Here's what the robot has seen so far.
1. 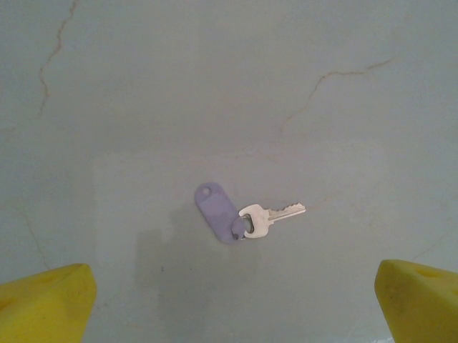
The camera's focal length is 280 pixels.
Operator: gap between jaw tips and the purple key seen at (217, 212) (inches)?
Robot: 4.6 in
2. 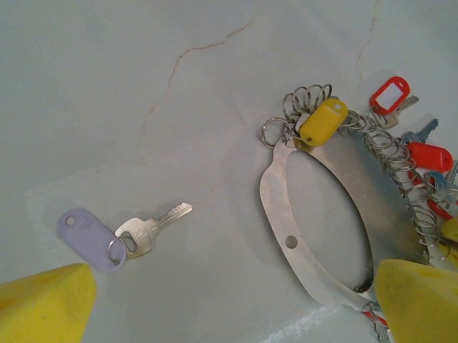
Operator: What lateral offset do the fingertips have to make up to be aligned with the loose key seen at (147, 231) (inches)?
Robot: Left 2.2 in
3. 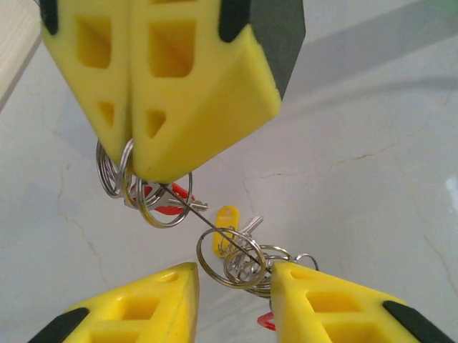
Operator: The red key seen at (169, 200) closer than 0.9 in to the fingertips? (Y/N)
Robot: N
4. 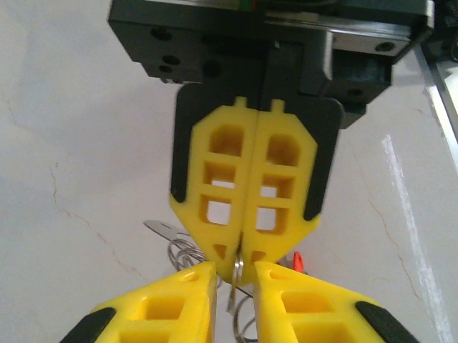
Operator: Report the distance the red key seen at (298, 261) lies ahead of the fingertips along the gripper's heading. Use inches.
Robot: 5.7 in
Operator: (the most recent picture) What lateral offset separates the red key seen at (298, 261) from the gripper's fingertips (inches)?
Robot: Right 2.6 in
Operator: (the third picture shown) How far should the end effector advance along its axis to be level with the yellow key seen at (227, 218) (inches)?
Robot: 5.8 in
